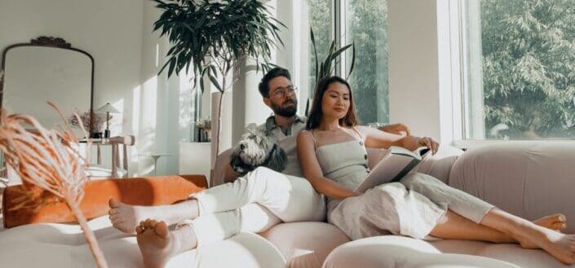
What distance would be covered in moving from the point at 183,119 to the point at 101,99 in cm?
125

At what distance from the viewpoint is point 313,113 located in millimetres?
2199

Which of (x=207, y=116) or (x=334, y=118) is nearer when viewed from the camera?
(x=334, y=118)

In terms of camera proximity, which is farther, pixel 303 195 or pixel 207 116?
pixel 207 116

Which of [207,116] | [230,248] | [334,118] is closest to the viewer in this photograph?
[230,248]

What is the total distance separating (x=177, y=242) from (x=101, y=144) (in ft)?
16.2

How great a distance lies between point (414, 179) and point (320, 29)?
114 inches

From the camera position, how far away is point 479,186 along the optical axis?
174 centimetres

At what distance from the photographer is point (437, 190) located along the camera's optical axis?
1552 mm

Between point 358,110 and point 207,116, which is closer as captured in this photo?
point 358,110

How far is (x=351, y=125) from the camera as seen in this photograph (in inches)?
89.4

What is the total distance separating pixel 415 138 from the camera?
6.47 ft

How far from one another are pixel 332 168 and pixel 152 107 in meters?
4.79

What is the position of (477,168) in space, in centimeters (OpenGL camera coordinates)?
(85, -15, -176)

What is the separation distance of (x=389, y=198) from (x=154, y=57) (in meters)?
5.47

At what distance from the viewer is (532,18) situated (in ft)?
7.60

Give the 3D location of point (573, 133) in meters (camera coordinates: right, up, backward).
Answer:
(1.57, 0.00, -2.17)

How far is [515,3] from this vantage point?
2.40 m

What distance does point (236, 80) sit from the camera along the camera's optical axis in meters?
3.52

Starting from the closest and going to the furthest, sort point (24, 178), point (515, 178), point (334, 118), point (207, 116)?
point (24, 178)
point (515, 178)
point (334, 118)
point (207, 116)

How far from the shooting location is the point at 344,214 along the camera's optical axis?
165cm

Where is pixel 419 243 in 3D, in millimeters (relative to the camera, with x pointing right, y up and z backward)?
(443, -370, -1329)

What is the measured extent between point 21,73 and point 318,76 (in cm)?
468
